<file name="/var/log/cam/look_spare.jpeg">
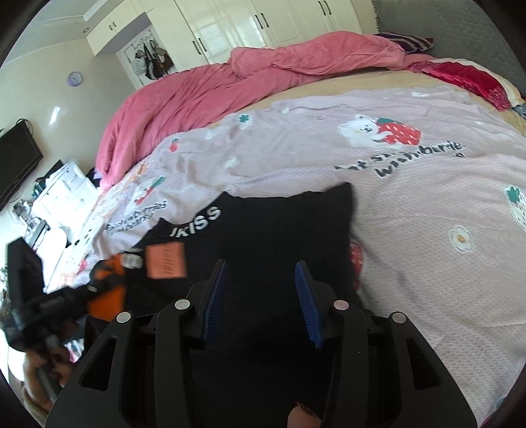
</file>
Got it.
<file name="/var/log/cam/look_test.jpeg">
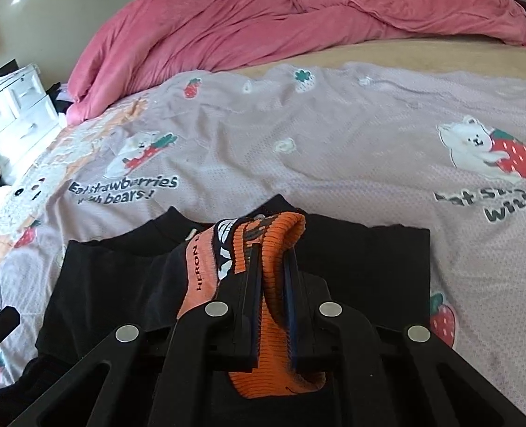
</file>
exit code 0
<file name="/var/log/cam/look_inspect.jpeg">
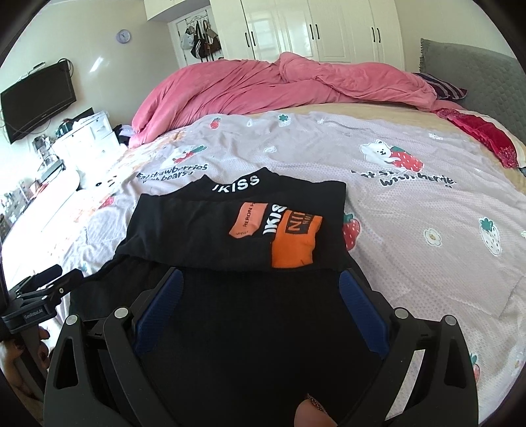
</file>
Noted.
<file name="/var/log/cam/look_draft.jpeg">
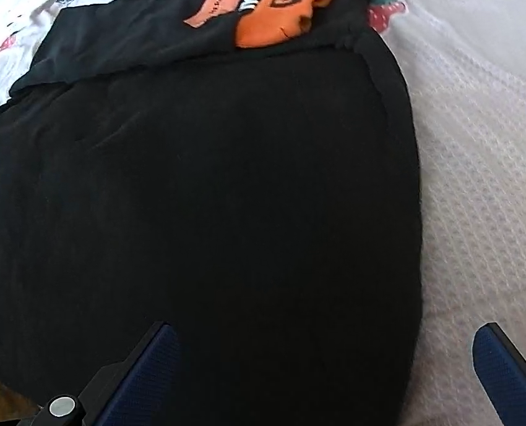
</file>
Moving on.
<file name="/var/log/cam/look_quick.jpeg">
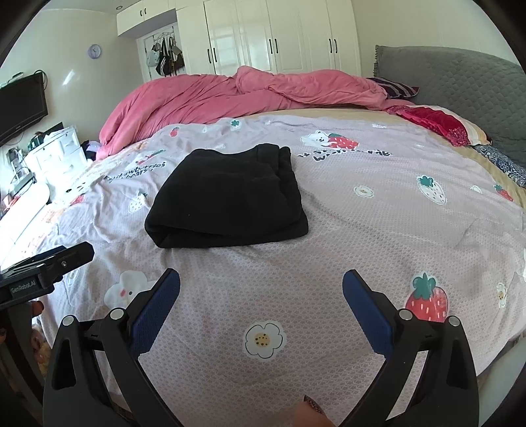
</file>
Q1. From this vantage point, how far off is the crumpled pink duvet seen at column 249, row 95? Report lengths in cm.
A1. 100.0 centimetres

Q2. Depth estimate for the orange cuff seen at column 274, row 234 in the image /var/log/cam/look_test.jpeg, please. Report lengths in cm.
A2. 11.8 centimetres

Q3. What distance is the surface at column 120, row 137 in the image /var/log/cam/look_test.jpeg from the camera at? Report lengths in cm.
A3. 56.6 centimetres

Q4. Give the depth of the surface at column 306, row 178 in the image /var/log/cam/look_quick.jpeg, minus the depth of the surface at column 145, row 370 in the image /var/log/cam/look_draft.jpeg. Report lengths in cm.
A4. 25.7 centimetres

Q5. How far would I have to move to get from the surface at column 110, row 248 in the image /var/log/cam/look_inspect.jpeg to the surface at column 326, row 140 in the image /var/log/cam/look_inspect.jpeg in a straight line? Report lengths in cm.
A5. 57.5 centimetres

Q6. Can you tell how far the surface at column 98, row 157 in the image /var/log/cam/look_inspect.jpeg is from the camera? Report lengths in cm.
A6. 121.3 centimetres

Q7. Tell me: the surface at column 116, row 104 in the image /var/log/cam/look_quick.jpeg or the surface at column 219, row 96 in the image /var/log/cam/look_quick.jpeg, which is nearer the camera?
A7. The surface at column 219, row 96 in the image /var/log/cam/look_quick.jpeg

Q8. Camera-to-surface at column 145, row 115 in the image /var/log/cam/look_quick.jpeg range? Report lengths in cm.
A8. 85.9 centimetres

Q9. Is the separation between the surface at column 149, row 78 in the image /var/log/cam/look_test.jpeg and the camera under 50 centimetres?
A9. No

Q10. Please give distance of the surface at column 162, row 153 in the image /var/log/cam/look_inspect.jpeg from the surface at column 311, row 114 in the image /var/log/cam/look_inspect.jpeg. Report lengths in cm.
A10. 54.8 centimetres

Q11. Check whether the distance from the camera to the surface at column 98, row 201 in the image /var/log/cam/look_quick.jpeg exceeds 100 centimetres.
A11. No

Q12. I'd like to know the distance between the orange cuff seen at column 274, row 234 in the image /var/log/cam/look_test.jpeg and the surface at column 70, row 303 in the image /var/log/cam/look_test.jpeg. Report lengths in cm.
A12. 28.5 centimetres

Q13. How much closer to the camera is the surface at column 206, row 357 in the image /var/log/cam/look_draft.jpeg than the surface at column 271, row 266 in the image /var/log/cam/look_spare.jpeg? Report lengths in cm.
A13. 5.4 centimetres

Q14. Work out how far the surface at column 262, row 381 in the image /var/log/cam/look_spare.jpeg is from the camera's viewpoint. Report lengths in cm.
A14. 12.1 centimetres

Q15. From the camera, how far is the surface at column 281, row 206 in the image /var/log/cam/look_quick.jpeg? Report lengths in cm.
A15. 21.5 centimetres

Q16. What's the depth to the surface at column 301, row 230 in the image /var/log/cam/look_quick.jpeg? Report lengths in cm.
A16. 22.6 centimetres

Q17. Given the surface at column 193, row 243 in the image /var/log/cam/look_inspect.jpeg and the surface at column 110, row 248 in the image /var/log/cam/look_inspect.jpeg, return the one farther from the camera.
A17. The surface at column 110, row 248 in the image /var/log/cam/look_inspect.jpeg

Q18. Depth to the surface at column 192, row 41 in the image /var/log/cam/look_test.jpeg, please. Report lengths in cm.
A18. 81.3 centimetres

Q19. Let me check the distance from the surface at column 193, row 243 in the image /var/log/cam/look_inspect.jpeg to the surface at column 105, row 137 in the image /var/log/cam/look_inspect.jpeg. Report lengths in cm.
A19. 176.0 centimetres

